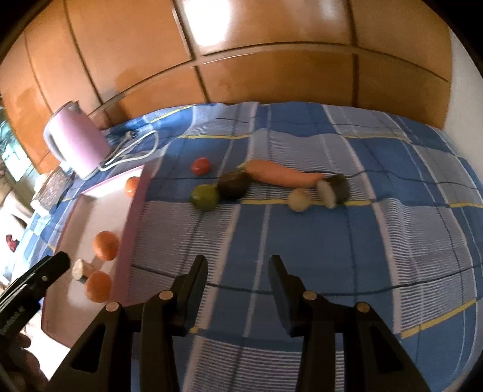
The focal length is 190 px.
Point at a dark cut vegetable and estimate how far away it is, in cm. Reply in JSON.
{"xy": [234, 184], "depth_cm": 22.7}
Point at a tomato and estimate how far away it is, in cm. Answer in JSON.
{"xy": [200, 168], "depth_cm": 27.0}
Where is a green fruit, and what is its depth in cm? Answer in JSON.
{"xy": [205, 196], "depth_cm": 21.6}
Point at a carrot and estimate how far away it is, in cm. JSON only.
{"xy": [269, 172], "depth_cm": 22.6}
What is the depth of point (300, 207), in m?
0.191
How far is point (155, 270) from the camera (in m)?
0.185
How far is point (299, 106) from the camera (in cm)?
35.7
